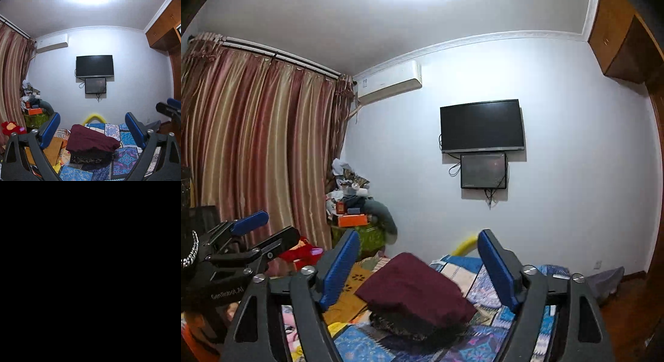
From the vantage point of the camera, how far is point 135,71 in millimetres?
1603

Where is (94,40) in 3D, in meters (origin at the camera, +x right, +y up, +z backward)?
(0.091, 1.094, -1.653)

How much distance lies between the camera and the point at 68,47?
66.67 inches

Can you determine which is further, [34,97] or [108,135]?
[34,97]

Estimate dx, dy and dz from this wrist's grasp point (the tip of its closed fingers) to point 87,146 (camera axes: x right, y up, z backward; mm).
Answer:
(-24, -283, -278)

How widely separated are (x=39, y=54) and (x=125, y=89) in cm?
216.3

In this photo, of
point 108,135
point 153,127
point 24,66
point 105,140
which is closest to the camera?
point 105,140

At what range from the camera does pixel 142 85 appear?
1594mm

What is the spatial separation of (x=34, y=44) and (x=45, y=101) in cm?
157.3

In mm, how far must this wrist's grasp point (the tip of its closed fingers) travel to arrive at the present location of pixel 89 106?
1570

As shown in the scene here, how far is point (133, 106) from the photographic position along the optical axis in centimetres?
161.5

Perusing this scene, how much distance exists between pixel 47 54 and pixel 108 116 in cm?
198.3

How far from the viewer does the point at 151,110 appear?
1583mm

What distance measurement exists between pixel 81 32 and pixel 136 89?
1.795 meters

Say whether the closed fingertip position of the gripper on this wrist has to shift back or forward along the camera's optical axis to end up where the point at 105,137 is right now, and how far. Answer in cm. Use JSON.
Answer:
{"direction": "forward", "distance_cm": 37.8}

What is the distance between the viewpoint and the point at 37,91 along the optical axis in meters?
1.650

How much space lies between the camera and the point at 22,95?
5.059ft

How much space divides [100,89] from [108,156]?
122.5 centimetres

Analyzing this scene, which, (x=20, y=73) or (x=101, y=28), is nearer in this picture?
(x=20, y=73)

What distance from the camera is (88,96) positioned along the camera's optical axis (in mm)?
1674

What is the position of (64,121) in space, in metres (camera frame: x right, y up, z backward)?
(-0.560, -0.674, -1.703)

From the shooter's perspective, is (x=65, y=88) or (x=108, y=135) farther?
(x=65, y=88)

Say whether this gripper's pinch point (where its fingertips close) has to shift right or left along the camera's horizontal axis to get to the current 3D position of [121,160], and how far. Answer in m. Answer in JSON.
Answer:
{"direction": "right", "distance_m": 0.202}

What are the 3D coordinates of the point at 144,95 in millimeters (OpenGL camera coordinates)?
(1178, -106, -1591)

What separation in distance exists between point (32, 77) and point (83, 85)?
1.307m

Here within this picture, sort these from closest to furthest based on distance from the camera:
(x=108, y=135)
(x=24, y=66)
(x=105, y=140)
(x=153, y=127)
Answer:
1. (x=105, y=140)
2. (x=108, y=135)
3. (x=153, y=127)
4. (x=24, y=66)

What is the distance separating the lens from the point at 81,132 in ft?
1.785
